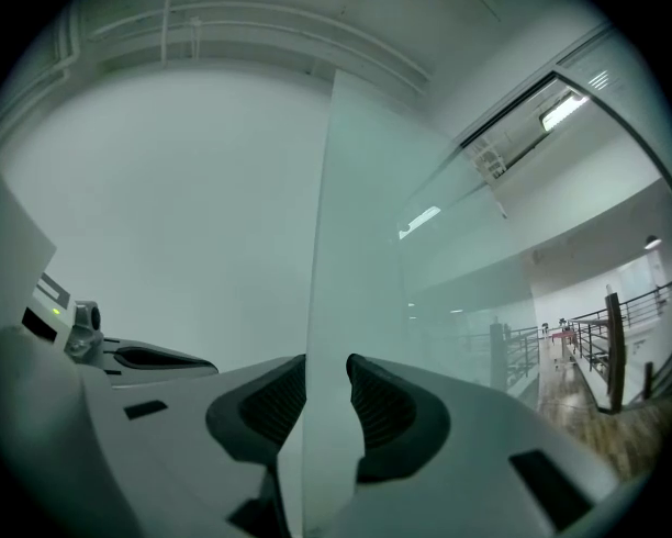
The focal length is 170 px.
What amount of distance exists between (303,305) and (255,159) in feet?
1.578

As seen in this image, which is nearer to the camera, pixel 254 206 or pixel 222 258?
pixel 222 258

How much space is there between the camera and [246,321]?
0.320 m

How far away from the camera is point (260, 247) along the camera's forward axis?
38.1 centimetres

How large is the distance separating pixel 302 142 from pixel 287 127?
0.371 feet

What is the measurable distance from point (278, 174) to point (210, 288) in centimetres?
39.2

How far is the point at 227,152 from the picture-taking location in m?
0.408

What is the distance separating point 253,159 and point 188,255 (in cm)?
35.8

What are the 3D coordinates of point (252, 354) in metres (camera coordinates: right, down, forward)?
(-0.177, 0.180, 0.304)

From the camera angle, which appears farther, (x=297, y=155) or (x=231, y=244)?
(x=297, y=155)

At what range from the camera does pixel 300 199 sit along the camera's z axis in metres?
0.474

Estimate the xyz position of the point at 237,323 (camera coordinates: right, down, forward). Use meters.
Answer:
(-0.208, 0.115, 0.310)

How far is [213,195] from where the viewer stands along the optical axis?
35.7 centimetres

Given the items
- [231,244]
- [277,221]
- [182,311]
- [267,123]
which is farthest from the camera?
[267,123]

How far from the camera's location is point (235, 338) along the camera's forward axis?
0.299 m

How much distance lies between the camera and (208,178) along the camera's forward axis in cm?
35.9

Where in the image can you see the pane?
(366, 211)

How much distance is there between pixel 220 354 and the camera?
0.278 m
